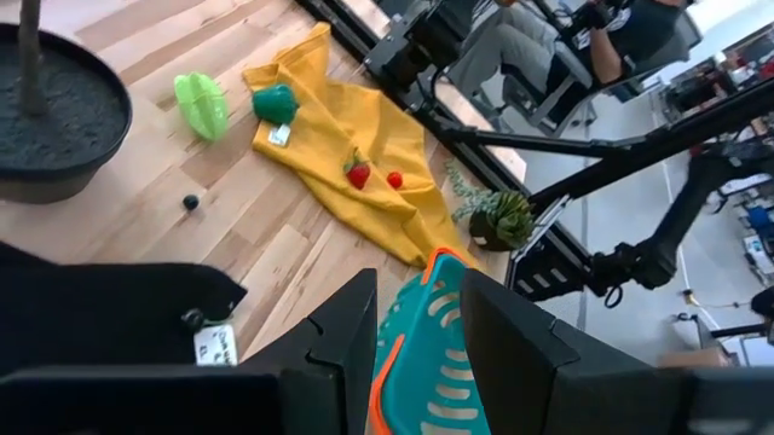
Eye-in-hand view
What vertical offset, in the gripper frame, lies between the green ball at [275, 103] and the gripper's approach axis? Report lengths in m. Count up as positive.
+0.027

